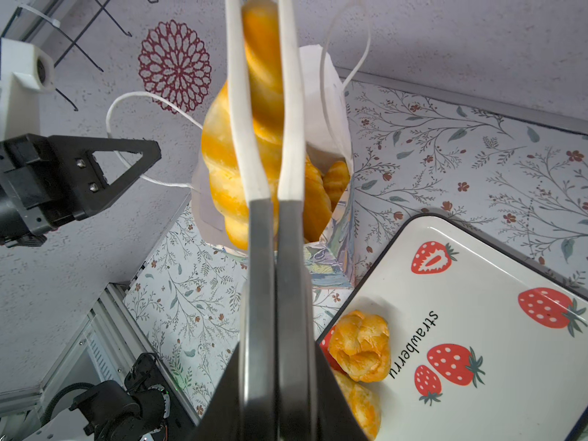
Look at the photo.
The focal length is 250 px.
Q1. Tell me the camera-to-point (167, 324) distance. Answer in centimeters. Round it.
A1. 52 cm.

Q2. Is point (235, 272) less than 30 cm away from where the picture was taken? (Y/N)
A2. N.

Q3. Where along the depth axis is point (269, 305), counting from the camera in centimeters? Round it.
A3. 7 cm.

